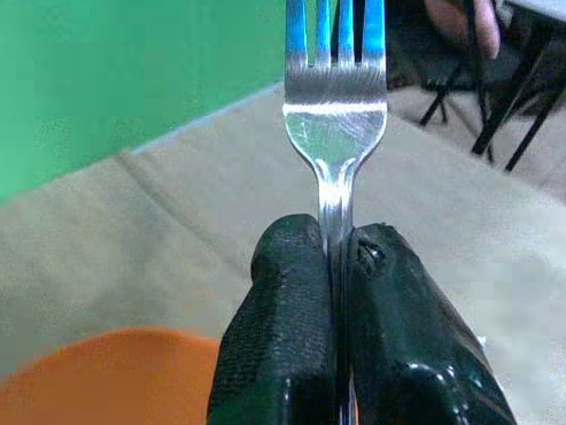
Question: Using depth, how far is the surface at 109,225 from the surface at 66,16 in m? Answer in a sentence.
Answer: It comes to 0.12 m.

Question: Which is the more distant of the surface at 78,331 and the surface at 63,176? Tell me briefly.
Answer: The surface at 63,176, by depth.

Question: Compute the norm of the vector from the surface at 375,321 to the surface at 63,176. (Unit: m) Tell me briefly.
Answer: Close to 0.28 m.

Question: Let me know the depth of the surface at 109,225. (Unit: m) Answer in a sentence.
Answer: I'd estimate 0.29 m.

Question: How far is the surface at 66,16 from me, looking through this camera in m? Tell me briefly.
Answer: Approximately 0.25 m.

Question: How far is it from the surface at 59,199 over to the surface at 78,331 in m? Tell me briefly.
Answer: Close to 0.10 m.

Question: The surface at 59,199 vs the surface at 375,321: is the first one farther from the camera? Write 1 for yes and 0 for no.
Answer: 1

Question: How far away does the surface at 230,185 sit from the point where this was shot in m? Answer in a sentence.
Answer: It's 0.32 m away.

